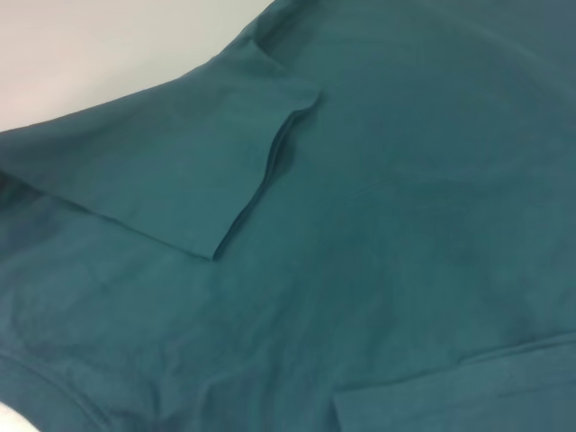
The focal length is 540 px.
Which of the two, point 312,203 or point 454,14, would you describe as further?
point 454,14

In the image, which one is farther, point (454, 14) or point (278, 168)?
point (454, 14)

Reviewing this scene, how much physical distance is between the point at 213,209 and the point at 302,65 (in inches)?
6.66

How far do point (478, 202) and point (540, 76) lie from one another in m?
0.15

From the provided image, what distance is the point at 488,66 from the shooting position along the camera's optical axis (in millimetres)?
460

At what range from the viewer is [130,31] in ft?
1.76

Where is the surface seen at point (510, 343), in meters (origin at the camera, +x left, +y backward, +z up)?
(-0.122, -0.310, -0.071)

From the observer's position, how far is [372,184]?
1.279ft

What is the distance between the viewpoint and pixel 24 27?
548 mm

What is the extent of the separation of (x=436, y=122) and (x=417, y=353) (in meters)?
0.19

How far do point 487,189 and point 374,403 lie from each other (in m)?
0.17

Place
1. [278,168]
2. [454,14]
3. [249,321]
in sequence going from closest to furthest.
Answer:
[249,321], [278,168], [454,14]

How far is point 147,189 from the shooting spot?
40.4 centimetres

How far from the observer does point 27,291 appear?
0.36 meters

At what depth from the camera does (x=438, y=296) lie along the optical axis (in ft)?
1.09

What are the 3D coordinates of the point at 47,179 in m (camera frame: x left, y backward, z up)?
(0.187, -0.418, 0.029)

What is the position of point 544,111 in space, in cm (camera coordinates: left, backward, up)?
(-19.3, -42.4, 8.2)

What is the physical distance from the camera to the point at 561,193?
37.4 cm

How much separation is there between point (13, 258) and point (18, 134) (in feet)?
0.39

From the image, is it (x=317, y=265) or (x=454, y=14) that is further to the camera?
(x=454, y=14)

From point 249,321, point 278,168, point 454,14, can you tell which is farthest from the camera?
point 454,14

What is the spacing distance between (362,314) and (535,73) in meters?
0.27

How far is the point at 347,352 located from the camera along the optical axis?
31.2 centimetres
